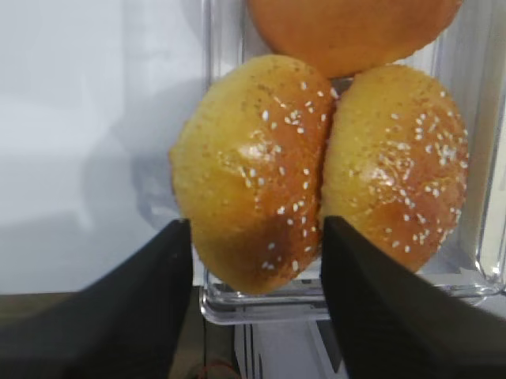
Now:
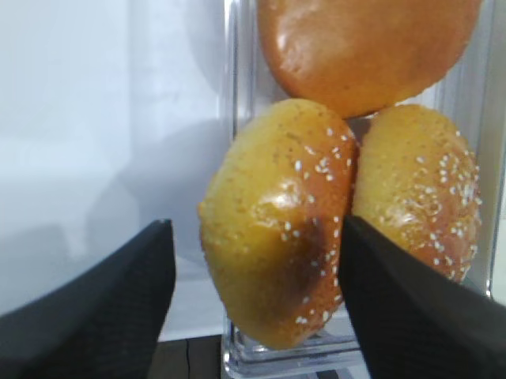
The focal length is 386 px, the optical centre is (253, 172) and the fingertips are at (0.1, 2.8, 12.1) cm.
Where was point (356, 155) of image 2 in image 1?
[332, 112]
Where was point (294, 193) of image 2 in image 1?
[260, 142]
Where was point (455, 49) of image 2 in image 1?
[447, 10]
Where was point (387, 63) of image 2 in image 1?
[373, 23]
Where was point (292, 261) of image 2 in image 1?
[257, 207]
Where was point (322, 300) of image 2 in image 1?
[290, 249]
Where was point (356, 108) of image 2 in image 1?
[342, 68]
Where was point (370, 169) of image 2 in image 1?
[343, 124]
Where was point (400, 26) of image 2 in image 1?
out of view
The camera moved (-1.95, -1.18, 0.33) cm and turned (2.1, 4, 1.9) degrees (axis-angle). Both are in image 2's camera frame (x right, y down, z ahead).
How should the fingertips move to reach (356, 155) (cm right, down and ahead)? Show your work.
In image 1: (332, 112)
Lens distortion: small
Without the rotation = (332, 112) rotated by (-2.1, -4, -1.9) degrees = (302, 125)
Disparity in x = 302 - 356 = -54 px
Pixels from centre = 302 - 253 = 49 px
Depth = (focal length * move right - pixels from centre * move ahead) / disparity = (386 * (-1.95) - 49 * 0.33) / (-54) = (-752.7 - 16.17) / (-54) = -768.87 / (-54) = 14.2 cm
Right of the camera = (x - centre x) * depth / focal length = (356 - 253) * 14.2 / 386 = 3.8 cm
Down from the camera = (y - centre y) * depth / focal length = (155 - 172) * 14.2 / 386 = -0.6 cm
From the fingertips = (right, down, depth) - fingertips = (3.8, -0.6, 14.2) - (0.1, 2.8, 12.1) = (3.7, -3.4, 2.1) cm
Would closing now pinch that exact spot? no
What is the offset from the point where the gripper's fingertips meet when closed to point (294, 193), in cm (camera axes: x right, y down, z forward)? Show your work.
In image 1: (260, 142)
Lens distortion: small
Without the rotation = (260, 142) rotated by (-2.1, -4, -1.9) degrees = (232, 156)
Disparity in x = 232 - 294 = -62 px
Pixels from centre = 232 - 253 = -21 px
Depth = (focal length * move right - pixels from centre * move ahead) / disparity = (386 * (-1.95) - (-21) * 0.33) / (-62) = (-752.7 - (-6.93)) / (-62) = -745.77 / (-62) = 12.0 cm
Right of the camera = (x - centre x) * depth / focal length = (294 - 253) * 12.0 / 386 = 1.3 cm
Down from the camera = (y - centre y) * depth / focal length = (193 - 172) * 12.0 / 386 = 0.7 cm
From the fingertips = (right, down, depth) - fingertips = (1.3, 0.7, 12.0) - (0.1, 2.8, 12.1) = (1.2, -2.1, -0.1) cm
Would closing now pinch that exact spot? no
